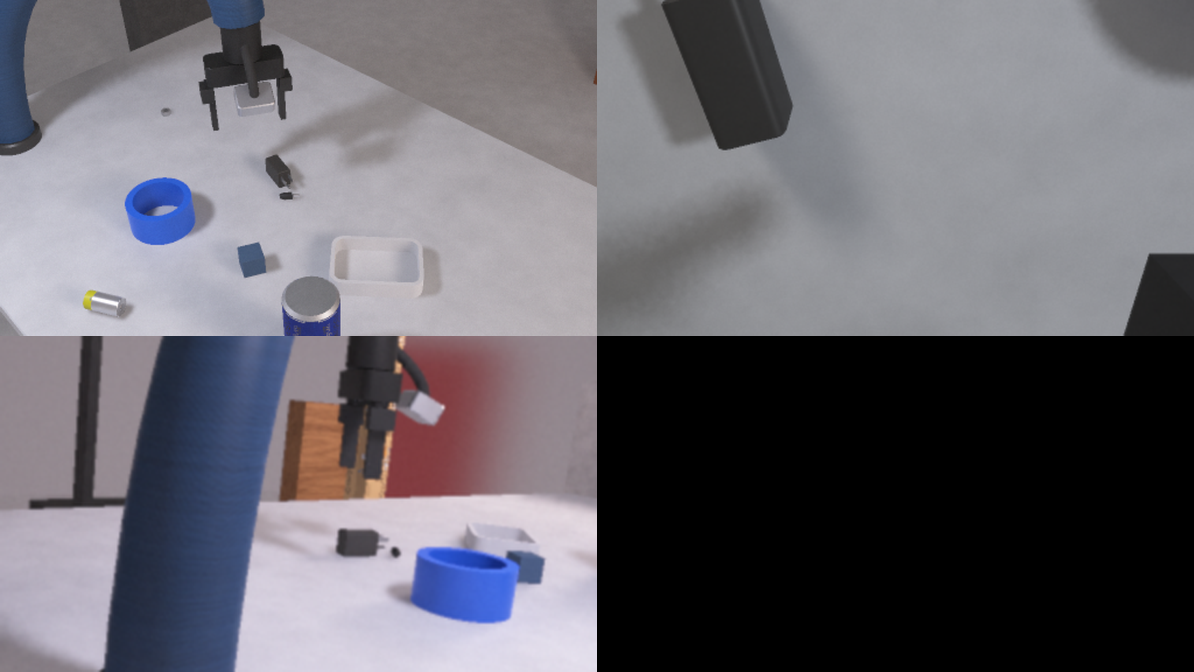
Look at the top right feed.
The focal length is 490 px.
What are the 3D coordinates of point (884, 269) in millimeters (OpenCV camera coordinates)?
(-5, 44, 214)

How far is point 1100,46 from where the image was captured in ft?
0.594

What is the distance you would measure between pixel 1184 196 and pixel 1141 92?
0.170 ft

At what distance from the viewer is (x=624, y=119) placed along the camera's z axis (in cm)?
17.4

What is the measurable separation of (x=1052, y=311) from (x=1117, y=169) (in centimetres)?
7.2

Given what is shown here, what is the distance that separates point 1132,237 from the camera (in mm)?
219

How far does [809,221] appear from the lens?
0.200 metres

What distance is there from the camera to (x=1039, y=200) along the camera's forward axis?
20.6 cm

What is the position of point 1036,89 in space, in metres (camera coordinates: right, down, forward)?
(0.051, -0.029, 0.186)

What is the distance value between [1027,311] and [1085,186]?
65mm

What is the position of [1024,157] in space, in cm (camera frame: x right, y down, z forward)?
(5.0, -0.4, 19.7)

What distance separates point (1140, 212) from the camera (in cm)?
21.3

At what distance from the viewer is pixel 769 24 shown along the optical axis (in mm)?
165

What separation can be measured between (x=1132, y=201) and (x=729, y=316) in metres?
0.178

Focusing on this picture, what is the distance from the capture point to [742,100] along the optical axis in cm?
14.4

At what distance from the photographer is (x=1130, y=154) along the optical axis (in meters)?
0.201
